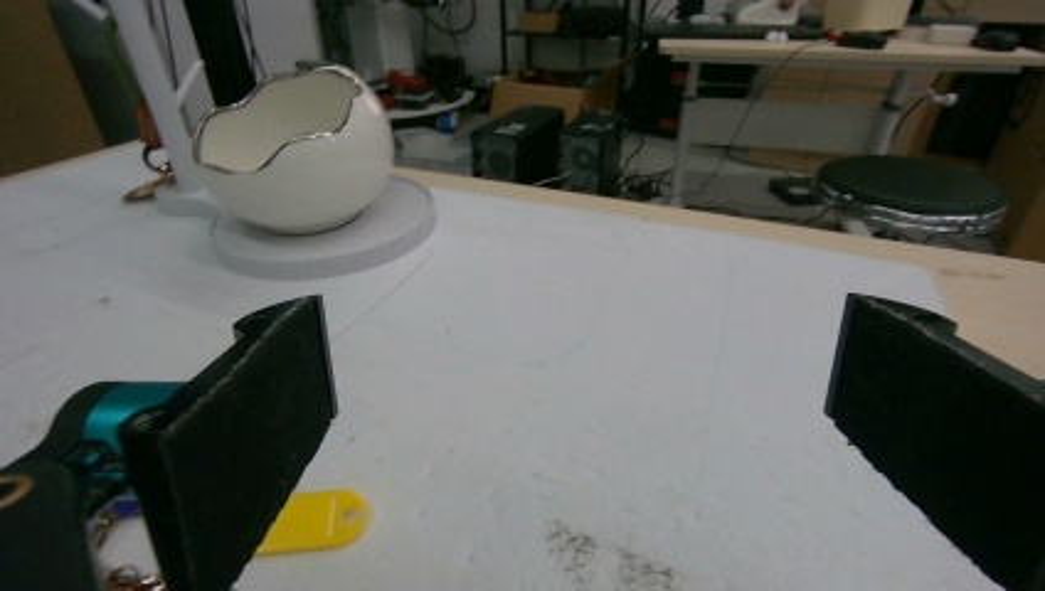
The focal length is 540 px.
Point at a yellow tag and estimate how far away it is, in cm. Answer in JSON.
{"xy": [324, 515], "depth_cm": 20.2}
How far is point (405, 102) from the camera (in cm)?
275.4
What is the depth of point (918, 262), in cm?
40.9
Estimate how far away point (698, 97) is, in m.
1.784
